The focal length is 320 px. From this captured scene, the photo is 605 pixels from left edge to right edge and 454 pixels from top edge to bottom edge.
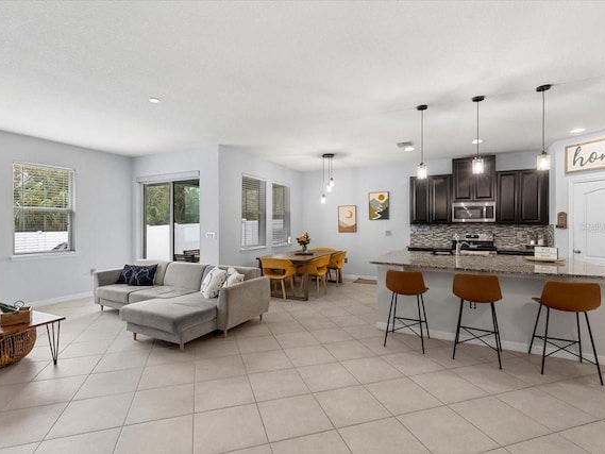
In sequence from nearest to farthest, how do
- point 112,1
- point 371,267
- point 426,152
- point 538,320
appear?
point 112,1, point 538,320, point 426,152, point 371,267

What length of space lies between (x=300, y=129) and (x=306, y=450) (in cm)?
394

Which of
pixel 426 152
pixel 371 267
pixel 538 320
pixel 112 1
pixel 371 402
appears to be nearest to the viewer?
pixel 112 1

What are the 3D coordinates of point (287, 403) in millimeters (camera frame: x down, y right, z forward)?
(1366, -118, 2476)

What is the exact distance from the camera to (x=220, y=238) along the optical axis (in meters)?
5.66

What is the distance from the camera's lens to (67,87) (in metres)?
3.19

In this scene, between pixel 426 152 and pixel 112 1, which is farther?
pixel 426 152

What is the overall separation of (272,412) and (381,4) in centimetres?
290

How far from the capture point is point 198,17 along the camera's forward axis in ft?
7.07

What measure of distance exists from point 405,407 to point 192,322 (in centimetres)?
227

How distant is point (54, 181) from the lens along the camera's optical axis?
5380 mm

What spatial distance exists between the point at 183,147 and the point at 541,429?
5908 millimetres

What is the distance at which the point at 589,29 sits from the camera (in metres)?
2.35

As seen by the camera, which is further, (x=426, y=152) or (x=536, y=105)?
(x=426, y=152)

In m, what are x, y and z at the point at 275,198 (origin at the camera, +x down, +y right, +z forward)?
(-0.69, -0.65, 7.65)

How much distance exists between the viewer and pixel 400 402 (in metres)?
2.51

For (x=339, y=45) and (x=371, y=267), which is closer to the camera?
(x=339, y=45)

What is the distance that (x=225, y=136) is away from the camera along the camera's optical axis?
509 centimetres

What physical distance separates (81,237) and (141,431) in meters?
4.76

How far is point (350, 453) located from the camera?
1.96 m

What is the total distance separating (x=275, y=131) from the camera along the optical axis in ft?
15.8

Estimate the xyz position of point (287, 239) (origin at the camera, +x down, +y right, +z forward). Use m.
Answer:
(0.32, -0.39, 8.08)

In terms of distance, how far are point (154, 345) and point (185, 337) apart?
50 cm
